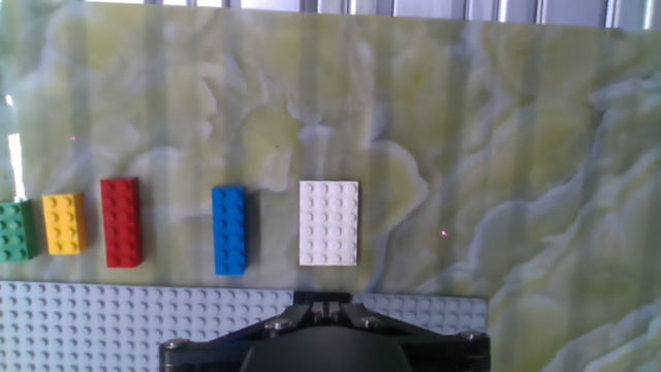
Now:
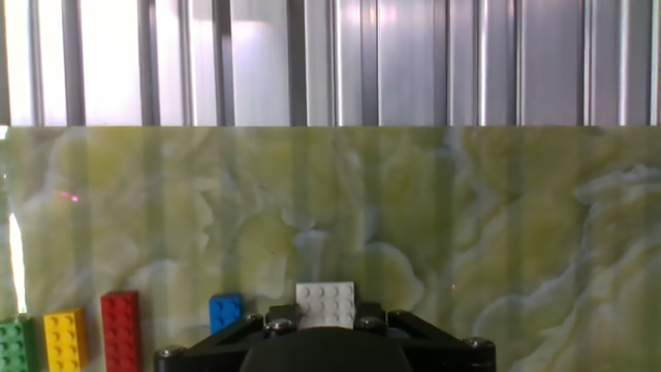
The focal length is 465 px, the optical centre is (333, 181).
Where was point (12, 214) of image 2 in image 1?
[8, 92]
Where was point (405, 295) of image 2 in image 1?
[409, 195]
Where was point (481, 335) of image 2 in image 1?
[483, 238]
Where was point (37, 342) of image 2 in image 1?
[36, 223]
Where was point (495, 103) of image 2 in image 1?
out of view
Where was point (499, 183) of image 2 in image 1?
[514, 84]
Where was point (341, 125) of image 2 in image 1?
[353, 13]
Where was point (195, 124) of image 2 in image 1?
[199, 4]
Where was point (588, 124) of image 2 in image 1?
[610, 26]
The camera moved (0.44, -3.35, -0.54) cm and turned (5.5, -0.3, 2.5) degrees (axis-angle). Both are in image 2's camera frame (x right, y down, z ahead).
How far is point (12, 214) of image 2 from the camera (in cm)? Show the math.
Same point in image 1: (8, 92)
Lens distortion: small
Corrected for the turn = (8, 92) rotated by (-5.5, 0.3, -2.5) degrees = (13, 152)
Parallax in y = 152 - 214 = -62 px
Pixels from centre = 152 - 181 = -29 px
Depth = (focal length · move down - pixels from centre · move ahead) / parallax = (465 · (-3.35) - (-29) · (-0.54)) / (-62) = (-1557.75 - 15.66) / (-62) = -1573.41 / (-62) = 25.4 cm
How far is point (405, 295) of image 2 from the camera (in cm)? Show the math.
Same point in image 1: (409, 195)
Lens distortion: small
Corrected for the turn = (409, 195) rotated by (-5.5, 0.3, -2.5) degrees = (414, 237)
Parallax in y = 237 - 295 = -58 px
Pixels from centre = 237 - 181 = 56 px
Depth = (focal length · move down - pixels from centre · move ahead) / parallax = (465 · (-3.35) - 56 · (-0.54)) / (-58) = (-1557.75 - (-30.24)) / (-58) = -1527.51 / (-58) = 26.3 cm
